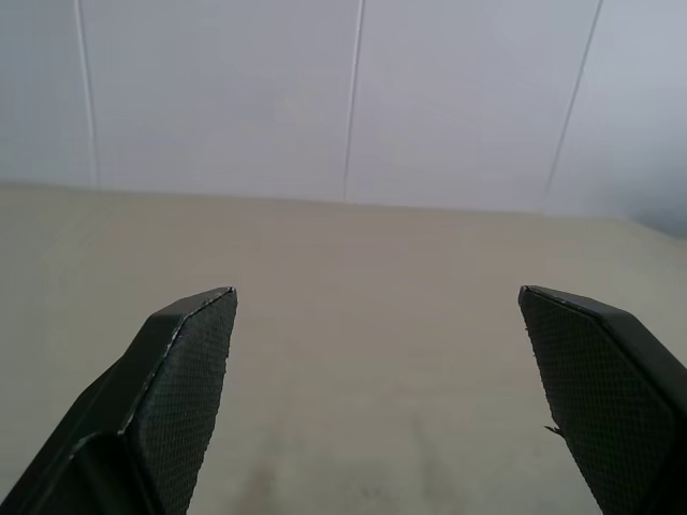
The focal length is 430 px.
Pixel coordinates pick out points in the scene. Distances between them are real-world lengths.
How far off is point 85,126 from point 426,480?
0.63 metres

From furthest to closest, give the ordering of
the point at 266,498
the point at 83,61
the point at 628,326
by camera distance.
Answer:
the point at 83,61, the point at 266,498, the point at 628,326

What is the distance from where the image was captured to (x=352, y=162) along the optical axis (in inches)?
26.35

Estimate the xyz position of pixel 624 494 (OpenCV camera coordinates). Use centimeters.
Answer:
(4.4, 3.8, 6.7)

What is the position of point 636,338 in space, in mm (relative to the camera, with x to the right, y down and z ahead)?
(48, 13, 70)

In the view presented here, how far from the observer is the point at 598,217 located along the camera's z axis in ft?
2.64

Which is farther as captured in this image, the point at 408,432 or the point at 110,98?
the point at 110,98

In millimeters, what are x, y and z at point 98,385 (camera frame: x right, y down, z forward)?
(-37, 19, 63)

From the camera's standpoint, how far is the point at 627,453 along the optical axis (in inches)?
2.59

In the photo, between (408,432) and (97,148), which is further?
(97,148)

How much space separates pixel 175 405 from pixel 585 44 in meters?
0.81

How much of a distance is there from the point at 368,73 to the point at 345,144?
0.11m

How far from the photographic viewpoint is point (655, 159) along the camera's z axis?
78.0cm

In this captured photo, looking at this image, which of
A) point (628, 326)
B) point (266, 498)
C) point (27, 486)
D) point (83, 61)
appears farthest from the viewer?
point (83, 61)

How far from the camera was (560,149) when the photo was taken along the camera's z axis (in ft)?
2.43

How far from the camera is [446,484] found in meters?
0.20

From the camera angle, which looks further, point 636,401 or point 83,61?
point 83,61

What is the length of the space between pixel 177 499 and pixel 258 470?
0.14m

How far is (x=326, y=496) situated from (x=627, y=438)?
15.3 centimetres

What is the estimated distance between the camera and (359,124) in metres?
0.65

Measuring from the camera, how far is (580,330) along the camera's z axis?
7.9 centimetres

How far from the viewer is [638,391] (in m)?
0.06

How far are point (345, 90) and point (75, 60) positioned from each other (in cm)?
36.4
